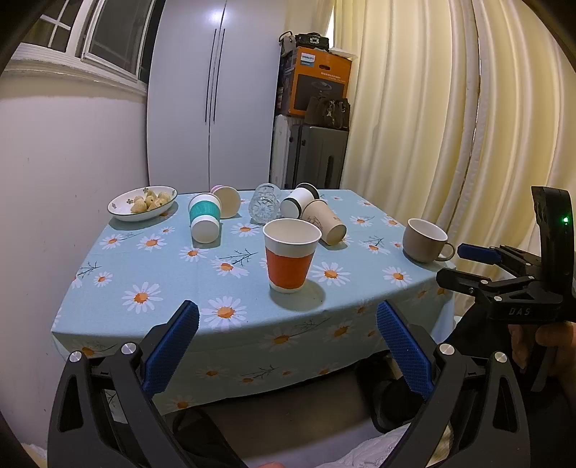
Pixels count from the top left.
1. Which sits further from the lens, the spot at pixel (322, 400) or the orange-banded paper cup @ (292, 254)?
spot at pixel (322, 400)
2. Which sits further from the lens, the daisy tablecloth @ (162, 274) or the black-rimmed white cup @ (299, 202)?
black-rimmed white cup
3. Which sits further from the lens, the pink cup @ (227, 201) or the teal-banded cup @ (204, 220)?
pink cup
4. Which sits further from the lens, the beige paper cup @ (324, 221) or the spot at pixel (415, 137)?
spot at pixel (415, 137)
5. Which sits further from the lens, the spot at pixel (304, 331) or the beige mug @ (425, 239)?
beige mug @ (425, 239)
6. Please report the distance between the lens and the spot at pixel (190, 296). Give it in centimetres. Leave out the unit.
29.0
